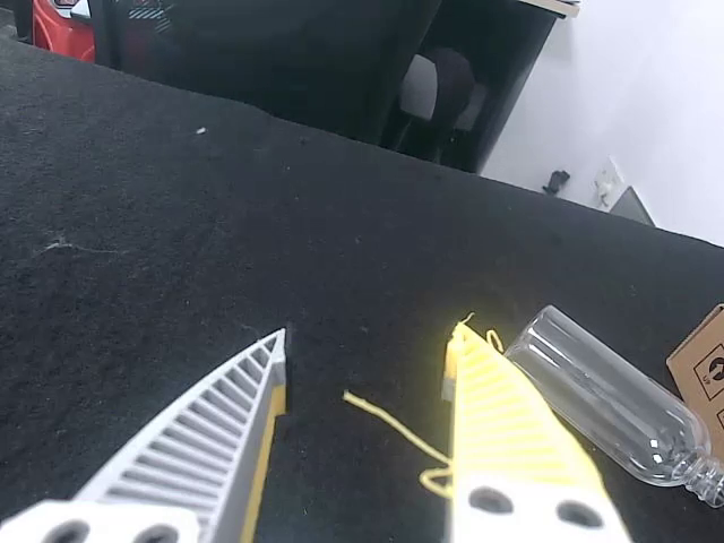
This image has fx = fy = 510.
viewer distance to the spot at (x=408, y=317): 29.4 cm
front-most of the spot at (x=705, y=386), the spot at (x=545, y=146): the spot at (x=705, y=386)
the spot at (x=445, y=291) camera distance: 31.9 cm
distance the spot at (x=375, y=420) to the spot at (x=713, y=444): 18.8 cm
viewer distance to the spot at (x=713, y=444): 27.4 cm
